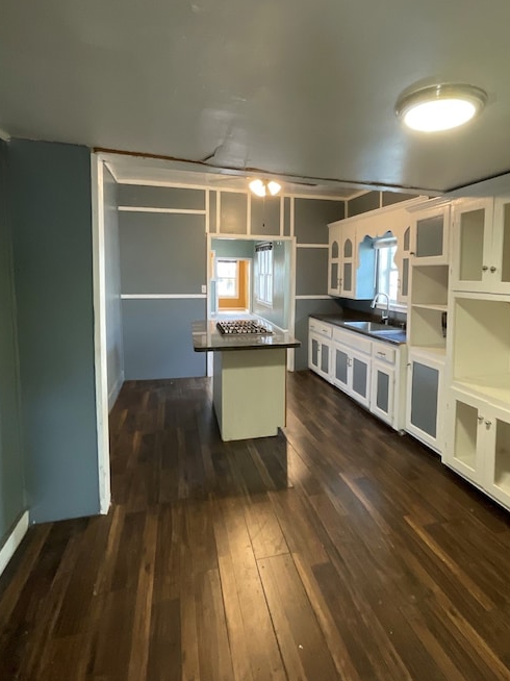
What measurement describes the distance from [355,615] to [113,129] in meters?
2.50

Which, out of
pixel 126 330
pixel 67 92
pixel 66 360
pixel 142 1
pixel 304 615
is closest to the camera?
pixel 142 1

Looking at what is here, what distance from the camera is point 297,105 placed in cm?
135

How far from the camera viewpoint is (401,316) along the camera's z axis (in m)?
4.53

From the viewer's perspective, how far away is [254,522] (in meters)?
2.41

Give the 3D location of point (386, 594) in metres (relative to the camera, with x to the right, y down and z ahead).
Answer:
(0.64, 1.19, 1.86)

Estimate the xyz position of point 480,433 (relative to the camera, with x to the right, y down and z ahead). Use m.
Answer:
(1.52, 0.61, 2.45)

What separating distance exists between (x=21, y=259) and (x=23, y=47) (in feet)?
4.23

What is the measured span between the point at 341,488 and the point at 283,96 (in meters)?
2.45

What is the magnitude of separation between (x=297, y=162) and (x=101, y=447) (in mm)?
2080

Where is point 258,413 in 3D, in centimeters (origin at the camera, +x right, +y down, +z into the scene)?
(5, 65, 349)

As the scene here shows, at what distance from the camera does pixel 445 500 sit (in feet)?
8.32

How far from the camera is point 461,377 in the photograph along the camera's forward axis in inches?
107

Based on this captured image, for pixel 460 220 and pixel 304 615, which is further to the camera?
pixel 460 220

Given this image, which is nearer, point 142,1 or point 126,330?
point 142,1

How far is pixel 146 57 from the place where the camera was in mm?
1080

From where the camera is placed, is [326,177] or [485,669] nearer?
[485,669]

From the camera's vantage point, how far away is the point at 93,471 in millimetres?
2440

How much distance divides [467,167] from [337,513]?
2.28 m

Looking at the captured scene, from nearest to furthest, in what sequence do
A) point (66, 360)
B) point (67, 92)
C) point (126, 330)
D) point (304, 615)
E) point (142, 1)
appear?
point (142, 1), point (67, 92), point (304, 615), point (66, 360), point (126, 330)

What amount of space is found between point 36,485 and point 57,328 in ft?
3.07

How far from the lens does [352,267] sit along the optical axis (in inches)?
192

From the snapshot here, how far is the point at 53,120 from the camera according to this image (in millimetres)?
1712
